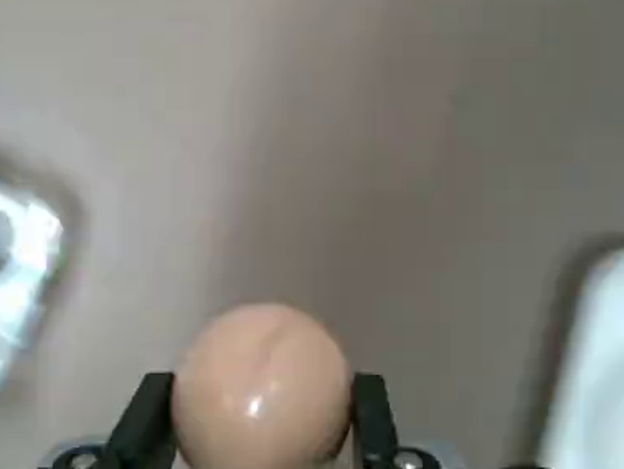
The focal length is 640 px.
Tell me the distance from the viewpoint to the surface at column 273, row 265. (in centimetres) Its depth is about 34.3 cm.
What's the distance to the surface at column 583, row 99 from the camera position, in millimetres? Close to 343 mm.
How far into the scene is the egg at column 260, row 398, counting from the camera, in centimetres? Somewhere near 13.2 cm.
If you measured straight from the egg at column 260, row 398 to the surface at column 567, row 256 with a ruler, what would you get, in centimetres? Just about 27.2 cm.
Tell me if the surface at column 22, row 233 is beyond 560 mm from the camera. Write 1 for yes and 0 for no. 0
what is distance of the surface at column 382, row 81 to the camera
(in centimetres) Depth: 33.2 cm.
